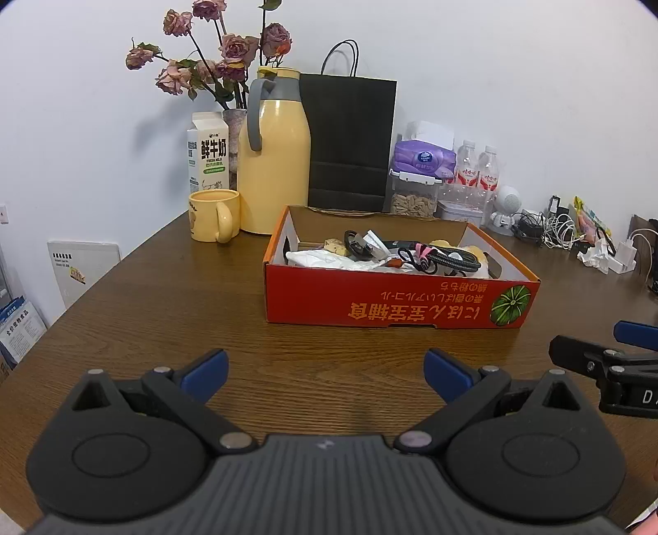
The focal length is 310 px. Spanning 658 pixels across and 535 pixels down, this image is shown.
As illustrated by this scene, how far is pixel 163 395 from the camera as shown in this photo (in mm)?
74

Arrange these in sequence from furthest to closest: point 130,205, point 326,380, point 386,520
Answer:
point 130,205, point 326,380, point 386,520

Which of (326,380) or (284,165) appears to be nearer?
(326,380)

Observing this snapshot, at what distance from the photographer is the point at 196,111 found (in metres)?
0.68

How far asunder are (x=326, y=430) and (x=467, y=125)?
78.1cm

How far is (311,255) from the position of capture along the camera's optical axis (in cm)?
34.5

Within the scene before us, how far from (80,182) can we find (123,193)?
8.39 inches

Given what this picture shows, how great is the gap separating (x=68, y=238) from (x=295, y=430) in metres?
1.17

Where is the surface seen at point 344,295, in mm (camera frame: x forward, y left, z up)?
(308, -18, -21)

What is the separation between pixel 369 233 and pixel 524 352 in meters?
0.24

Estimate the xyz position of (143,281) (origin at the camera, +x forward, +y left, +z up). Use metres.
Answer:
(0.382, 0.261, -0.009)

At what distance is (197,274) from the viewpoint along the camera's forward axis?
0.41 m

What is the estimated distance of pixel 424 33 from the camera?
22.37 inches

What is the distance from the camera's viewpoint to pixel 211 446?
57 mm

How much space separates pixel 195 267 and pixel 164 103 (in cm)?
57.3

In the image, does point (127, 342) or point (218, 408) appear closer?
point (218, 408)

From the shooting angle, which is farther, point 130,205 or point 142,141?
point 130,205

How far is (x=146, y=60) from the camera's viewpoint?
18.26 inches

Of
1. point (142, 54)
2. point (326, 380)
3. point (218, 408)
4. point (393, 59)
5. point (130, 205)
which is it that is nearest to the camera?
point (218, 408)

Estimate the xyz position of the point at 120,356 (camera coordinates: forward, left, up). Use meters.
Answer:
(0.251, 0.208, -0.082)

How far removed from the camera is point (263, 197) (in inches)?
20.84

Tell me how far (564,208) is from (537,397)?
36.89 inches

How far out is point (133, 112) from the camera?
66.8 cm
